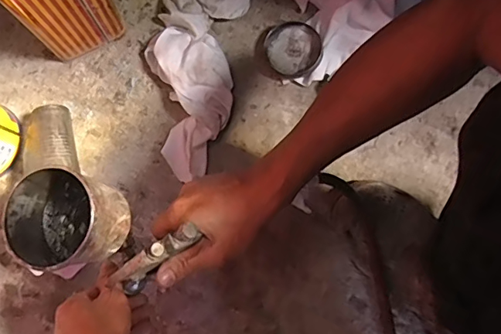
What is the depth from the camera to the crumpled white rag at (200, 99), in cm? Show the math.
Edge pixels: (172, 24), (200, 177)
True size across the view ≈ 20.5 cm
Size in the image = √((200 − 172)² + (177 − 24)²) = 156 px
Focal length ≈ 480 px
Distance from the camera = focal length × true size / size in the image = 480 × 20.5 / 156 = 63.1 cm
